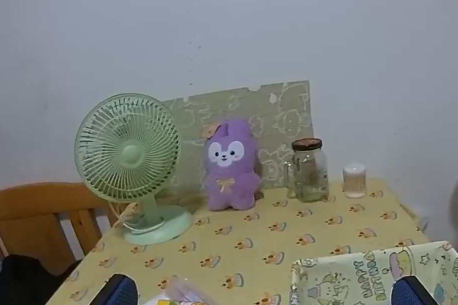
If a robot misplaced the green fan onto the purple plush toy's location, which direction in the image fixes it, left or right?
Left.
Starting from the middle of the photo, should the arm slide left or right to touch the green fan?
Left.
